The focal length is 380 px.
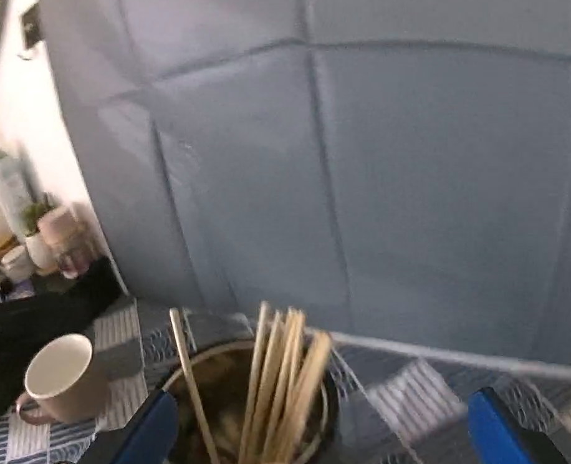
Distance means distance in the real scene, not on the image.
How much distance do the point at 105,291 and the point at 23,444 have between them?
28.5 cm

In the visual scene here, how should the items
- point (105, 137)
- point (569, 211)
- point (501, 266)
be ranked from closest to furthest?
point (569, 211), point (501, 266), point (105, 137)

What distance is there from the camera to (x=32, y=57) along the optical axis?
1.451 feet

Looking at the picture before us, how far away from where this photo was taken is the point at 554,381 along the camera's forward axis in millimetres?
313

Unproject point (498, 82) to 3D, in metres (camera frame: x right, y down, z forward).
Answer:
(0.150, -0.115, 0.234)

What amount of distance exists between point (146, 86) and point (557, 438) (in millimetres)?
554

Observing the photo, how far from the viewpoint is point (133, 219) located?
50.3 centimetres

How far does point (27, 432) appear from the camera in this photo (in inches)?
14.17

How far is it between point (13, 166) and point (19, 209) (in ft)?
0.25

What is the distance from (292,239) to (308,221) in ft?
0.10

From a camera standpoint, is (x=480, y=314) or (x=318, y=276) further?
(x=318, y=276)

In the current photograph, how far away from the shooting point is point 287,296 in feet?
1.45

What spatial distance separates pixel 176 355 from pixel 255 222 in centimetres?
20.3

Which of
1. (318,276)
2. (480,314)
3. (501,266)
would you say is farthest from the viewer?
(318,276)

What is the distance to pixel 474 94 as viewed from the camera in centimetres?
24.8

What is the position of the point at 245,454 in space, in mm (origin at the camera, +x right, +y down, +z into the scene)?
(-27, 135, 207)

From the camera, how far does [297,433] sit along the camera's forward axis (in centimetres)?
19.8

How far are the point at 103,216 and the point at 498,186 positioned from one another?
0.51m

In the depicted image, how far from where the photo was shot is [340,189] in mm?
340

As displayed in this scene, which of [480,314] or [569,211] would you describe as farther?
[480,314]

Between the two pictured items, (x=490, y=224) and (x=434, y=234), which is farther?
(x=434, y=234)

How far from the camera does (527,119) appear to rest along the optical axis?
0.24 metres

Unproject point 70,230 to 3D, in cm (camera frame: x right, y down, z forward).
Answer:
(-33.6, -1.3, 53.3)
